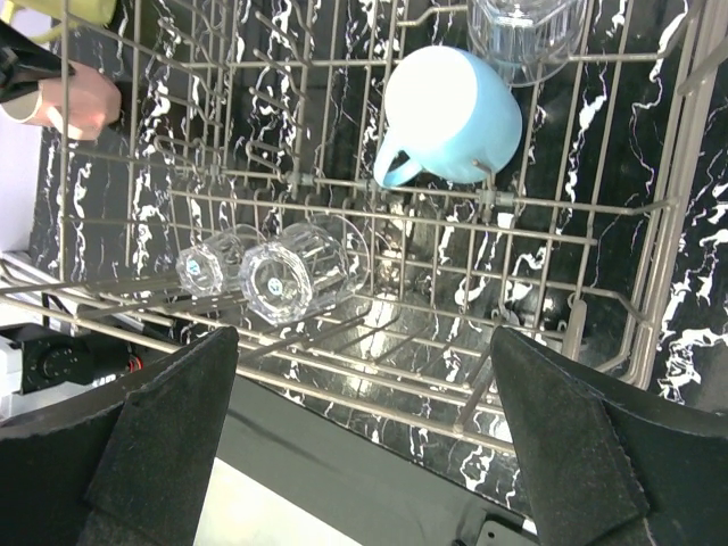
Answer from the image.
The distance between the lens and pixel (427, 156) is 28.8 cm.
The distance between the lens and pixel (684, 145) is 21.2 cm.
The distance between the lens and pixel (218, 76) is 50.8 cm.
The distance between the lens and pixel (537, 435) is 11.0 cm.
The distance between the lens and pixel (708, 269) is 33.6 cm.
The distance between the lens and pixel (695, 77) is 20.5 cm.
